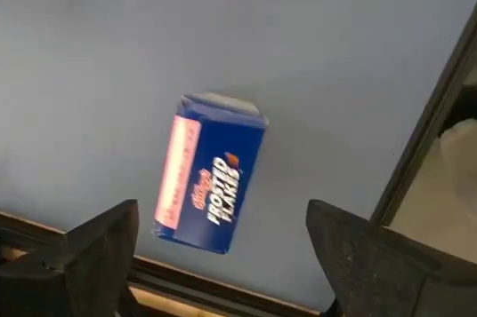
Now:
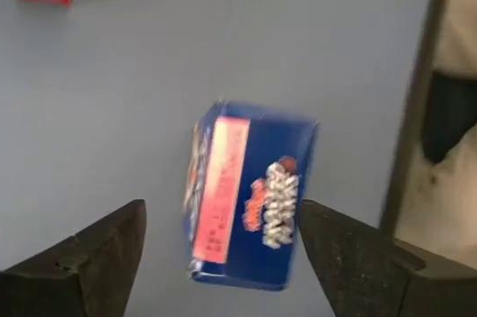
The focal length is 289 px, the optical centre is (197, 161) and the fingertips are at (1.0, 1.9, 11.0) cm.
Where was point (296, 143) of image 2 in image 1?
[243, 141]
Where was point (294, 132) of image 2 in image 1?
[241, 132]
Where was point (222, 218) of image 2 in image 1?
[176, 196]
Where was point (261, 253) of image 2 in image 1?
[206, 225]
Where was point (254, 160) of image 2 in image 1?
[203, 154]
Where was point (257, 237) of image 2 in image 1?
[203, 213]
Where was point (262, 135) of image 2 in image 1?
[212, 134]
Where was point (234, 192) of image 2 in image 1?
[185, 177]
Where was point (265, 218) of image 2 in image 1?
[210, 200]
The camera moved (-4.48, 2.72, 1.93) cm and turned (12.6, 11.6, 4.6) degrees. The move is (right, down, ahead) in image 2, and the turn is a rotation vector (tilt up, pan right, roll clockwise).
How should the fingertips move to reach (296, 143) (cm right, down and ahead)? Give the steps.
In image 1: (243, 141)
Lens distortion: small
With the camera's turn undone = (243, 141) rotated by (-12.6, -11.6, -4.6) degrees = (185, 204)
Parallax in x = 185 - 296 = -111 px
Pixels from centre = 185 - 197 = -12 px
Depth = (focal length · move right - pixels from centre · move ahead) / parallax = (289 · (-4.48) - (-12) · 1.93) / (-111) = (-1294.72 - (-23.16)) / (-111) = -1271.56 / (-111) = 11.5 cm
Right of the camera = (x - centre x) · depth / focal length = (296 - 197) · 11.5 / 289 = 3.9 cm
Down from the camera = (y - centre y) · depth / focal length = (143 - 161) · 11.5 / 289 = -0.7 cm
From the fingertips = (right, down, depth) - fingertips = (3.9, -0.7, 11.5) - (1.0, 1.9, 11.0) = (2.9, -2.6, 0.5) cm
Would closing now pinch that exact spot? no
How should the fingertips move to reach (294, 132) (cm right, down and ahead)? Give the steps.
In image 1: (241, 132)
Lens distortion: small
With the camera's turn undone = (241, 132) rotated by (-12.6, -11.6, -4.6) degrees = (182, 195)
Parallax in x = 182 - 294 = -112 px
Pixels from centre = 182 - 197 = -15 px
Depth = (focal length · move right - pixels from centre · move ahead) / parallax = (289 · (-4.48) - (-15) · 1.93) / (-112) = (-1294.72 - (-28.95)) / (-112) = -1265.77 / (-112) = 11.3 cm
Right of the camera = (x - centre x) · depth / focal length = (294 - 197) · 11.3 / 289 = 3.8 cm
Down from the camera = (y - centre y) · depth / focal length = (132 - 161) · 11.3 / 289 = -1.1 cm
From the fingertips = (right, down, depth) - fingertips = (3.8, -1.1, 11.3) - (1.0, 1.9, 11.0) = (2.8, -3.0, 0.3) cm
Would closing now pinch that exact spot? no
